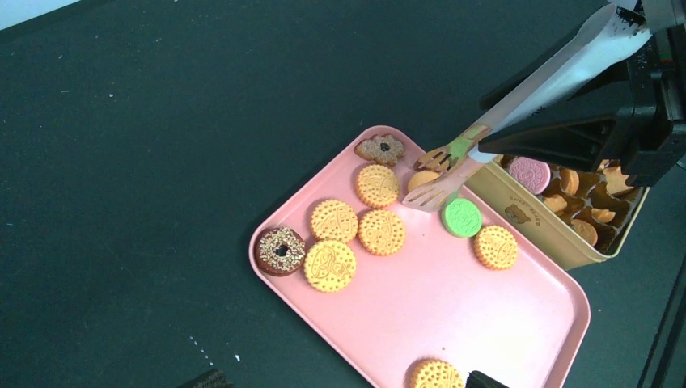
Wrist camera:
Is the plain orange cookie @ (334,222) narrow enough to go between the gripper's fingers at their full opening of 6.4 cm?
=> yep
what's the camera-frame offset from the pink tray @ (425,306) to the plain orange cookie @ (334,222) (left/right, up/down, forward/back)? Measure in centimetres.
=> left: 8.6 cm, up: 8.0 cm, forward: 0.3 cm
